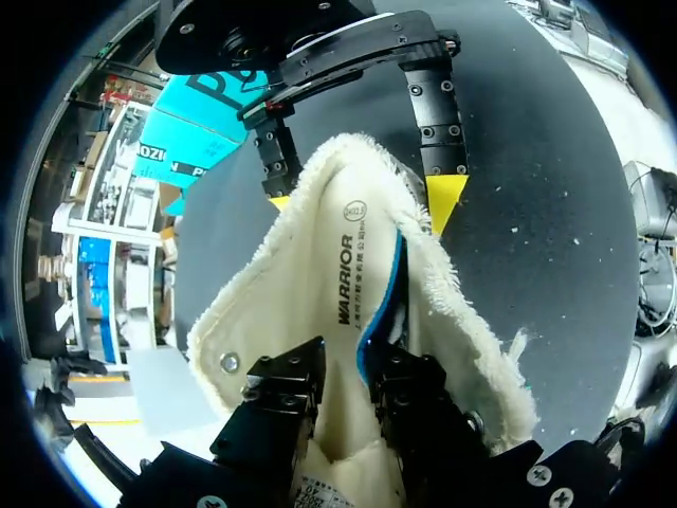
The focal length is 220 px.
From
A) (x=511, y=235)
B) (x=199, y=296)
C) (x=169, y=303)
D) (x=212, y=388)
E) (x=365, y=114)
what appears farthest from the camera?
(x=169, y=303)

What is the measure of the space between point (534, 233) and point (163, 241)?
7.063ft

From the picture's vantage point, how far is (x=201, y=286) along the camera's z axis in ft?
0.985

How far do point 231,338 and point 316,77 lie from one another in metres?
0.127

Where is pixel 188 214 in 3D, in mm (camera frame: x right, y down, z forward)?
(-326, -95, 381)

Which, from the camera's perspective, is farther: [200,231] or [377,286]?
[200,231]

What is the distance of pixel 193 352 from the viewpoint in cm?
7.2

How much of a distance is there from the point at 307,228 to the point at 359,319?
2.19 inches

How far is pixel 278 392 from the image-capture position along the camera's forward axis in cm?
7.0

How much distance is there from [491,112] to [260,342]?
20.0 cm

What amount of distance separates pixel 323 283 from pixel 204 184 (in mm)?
368

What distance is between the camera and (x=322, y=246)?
4.89 inches

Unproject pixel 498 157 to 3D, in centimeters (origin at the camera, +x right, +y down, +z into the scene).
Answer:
(9.5, -6.3, 10.3)

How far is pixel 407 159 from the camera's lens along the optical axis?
0.450 feet

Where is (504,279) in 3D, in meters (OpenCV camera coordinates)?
(0.087, 0.011, 0.099)

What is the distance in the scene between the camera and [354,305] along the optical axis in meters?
0.114

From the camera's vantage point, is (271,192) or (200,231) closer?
(271,192)

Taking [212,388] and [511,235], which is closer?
[212,388]

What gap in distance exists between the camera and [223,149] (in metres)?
0.279

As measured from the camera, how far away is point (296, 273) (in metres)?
0.117

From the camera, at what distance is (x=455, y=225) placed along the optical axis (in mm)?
117

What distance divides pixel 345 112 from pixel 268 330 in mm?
187

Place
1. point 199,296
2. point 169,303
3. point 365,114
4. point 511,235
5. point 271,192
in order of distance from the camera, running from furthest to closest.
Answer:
1. point 169,303
2. point 199,296
3. point 365,114
4. point 271,192
5. point 511,235
